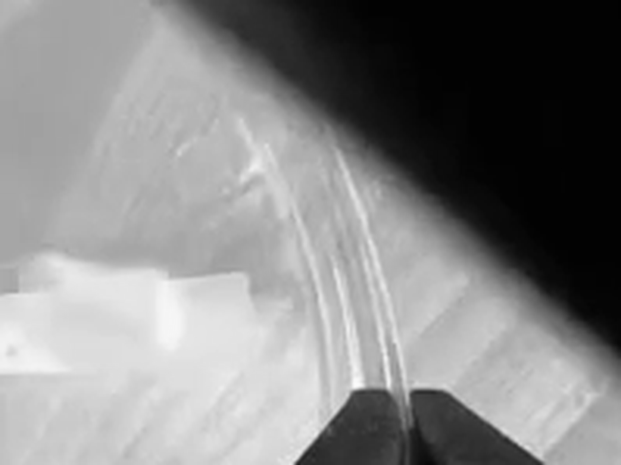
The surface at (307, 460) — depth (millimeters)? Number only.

85

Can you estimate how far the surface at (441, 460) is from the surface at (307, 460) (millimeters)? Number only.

12

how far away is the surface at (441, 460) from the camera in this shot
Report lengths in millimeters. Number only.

88

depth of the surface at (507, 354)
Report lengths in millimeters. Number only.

196

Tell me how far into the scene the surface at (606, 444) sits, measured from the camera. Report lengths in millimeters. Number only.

192

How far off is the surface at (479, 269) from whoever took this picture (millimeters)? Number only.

194

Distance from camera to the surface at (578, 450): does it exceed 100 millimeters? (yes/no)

yes

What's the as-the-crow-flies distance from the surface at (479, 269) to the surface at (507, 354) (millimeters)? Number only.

18

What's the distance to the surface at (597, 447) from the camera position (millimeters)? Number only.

194

